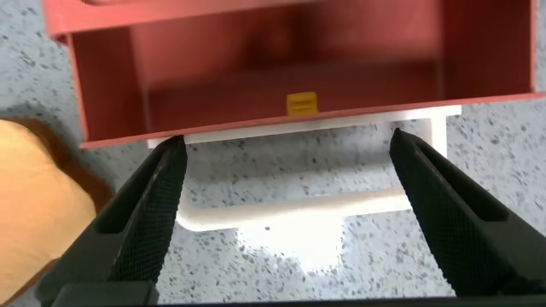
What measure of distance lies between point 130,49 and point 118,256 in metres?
0.139

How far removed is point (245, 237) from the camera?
0.193 m

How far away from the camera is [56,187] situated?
6.45 inches

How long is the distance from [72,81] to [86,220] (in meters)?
0.091

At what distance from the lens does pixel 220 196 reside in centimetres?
19.0

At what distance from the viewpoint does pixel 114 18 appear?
101mm

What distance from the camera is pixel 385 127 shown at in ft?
0.605

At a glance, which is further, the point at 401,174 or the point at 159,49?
the point at 159,49

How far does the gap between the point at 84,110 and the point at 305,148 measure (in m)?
0.126

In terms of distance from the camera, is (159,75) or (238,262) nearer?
(159,75)

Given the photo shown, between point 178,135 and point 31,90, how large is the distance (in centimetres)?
13.8

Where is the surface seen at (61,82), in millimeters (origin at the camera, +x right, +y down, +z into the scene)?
(-136, -46, 180)

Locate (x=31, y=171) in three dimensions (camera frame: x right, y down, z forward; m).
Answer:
(-0.141, 0.012, 0.163)

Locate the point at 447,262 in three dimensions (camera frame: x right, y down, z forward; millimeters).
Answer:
(55, 33, 83)

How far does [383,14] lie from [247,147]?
0.120m

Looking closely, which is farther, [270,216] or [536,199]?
[536,199]

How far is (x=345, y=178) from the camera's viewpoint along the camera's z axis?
0.189 metres

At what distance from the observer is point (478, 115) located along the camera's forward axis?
184 mm

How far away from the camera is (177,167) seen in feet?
0.365

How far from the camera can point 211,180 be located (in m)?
0.188

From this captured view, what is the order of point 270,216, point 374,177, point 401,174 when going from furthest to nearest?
1. point 374,177
2. point 270,216
3. point 401,174

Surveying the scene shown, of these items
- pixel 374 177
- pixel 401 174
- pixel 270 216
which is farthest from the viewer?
pixel 374 177

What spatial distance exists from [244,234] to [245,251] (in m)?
0.013
